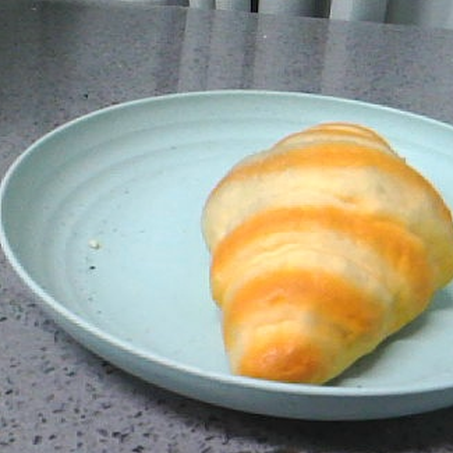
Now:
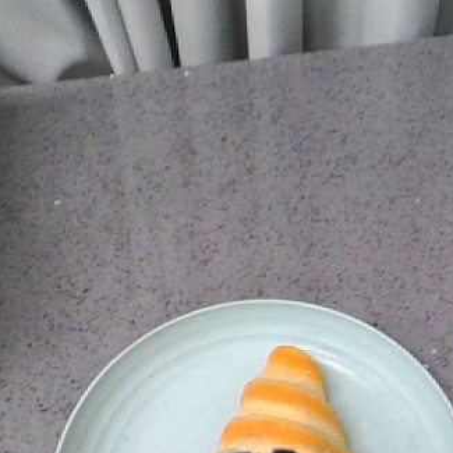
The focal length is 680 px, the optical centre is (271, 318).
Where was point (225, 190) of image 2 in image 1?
[289, 73]
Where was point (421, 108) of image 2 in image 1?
out of view
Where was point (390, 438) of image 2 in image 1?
out of view
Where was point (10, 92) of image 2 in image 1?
out of view
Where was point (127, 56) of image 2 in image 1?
out of view
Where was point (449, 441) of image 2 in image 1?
out of view
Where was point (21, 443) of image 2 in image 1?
out of view
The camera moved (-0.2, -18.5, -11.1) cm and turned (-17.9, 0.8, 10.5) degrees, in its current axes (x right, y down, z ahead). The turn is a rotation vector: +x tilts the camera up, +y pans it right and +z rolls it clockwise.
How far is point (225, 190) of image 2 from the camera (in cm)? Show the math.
Same point in image 1: (289, 73)
Lens distortion: small
With the camera's turn undone = (289, 73) rotated by (17.9, -0.8, -10.5) degrees = (206, -205)
Parallax in y = -205 - 190 = -395 px
Pixels from centre = -205 - 318 = -523 px
Depth = (focal length × move down - pixels from centre × move ahead) / parallax = (680 × (-18.5) - (-523) × (-11.1)) / (-395) = (-12580 - 5805.3) / (-395) = -18385.3 / (-395) = 46.5 cm
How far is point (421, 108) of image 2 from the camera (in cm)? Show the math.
Same point in image 1: out of view, so can't triangulate
Estimated depth ≈ 51.2 cm
